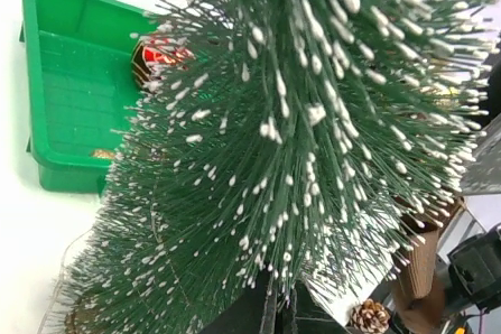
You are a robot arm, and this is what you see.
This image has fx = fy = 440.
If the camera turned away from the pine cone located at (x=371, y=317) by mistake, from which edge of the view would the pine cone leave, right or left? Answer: Right.
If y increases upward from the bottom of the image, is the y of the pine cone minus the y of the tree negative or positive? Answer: Negative.
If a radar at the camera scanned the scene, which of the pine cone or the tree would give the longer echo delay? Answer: The pine cone.
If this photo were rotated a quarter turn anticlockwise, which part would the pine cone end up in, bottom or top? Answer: Top.
